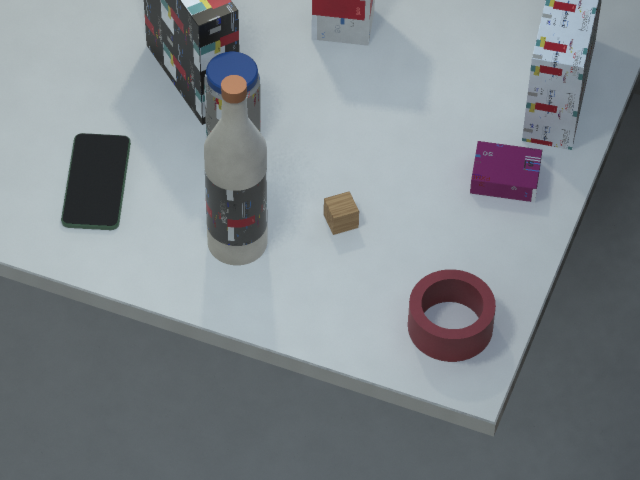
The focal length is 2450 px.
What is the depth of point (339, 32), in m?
3.30
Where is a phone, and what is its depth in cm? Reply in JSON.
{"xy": [96, 181], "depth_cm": 315.3}
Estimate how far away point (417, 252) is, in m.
3.10
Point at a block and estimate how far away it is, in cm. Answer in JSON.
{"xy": [341, 213], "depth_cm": 309.2}
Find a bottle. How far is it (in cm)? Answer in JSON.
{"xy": [236, 181], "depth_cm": 295.1}
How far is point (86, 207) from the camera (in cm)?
312.7
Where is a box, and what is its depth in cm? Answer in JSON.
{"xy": [190, 41], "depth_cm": 312.6}
